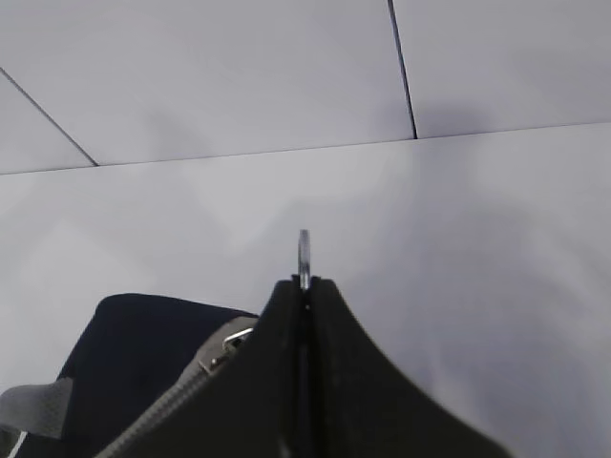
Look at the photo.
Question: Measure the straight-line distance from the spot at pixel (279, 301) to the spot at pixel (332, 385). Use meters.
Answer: ~0.031 m

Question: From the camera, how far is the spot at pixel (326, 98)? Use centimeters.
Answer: ~45.9 cm

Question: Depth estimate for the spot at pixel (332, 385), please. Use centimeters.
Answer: ~7.3 cm

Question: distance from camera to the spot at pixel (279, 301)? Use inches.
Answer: ~4.0 in

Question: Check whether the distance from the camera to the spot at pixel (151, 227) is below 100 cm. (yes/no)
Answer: Yes

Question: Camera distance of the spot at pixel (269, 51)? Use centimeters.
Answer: ~42.9 cm

